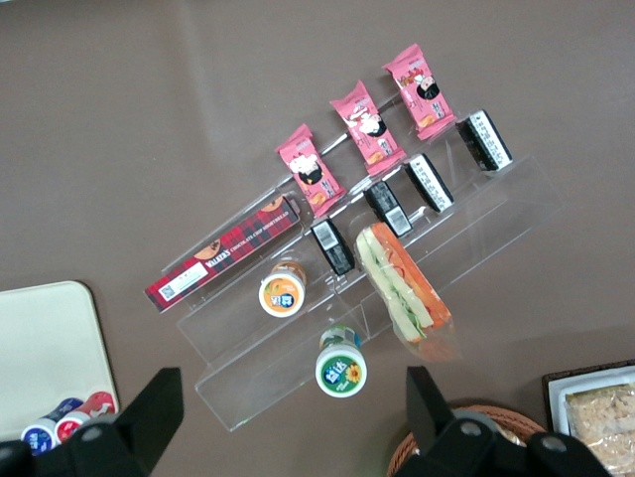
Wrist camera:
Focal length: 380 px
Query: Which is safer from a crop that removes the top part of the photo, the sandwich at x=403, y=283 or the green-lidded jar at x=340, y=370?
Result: the green-lidded jar
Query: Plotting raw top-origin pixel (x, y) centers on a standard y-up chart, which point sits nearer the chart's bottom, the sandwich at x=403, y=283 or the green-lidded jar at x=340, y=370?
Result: the sandwich
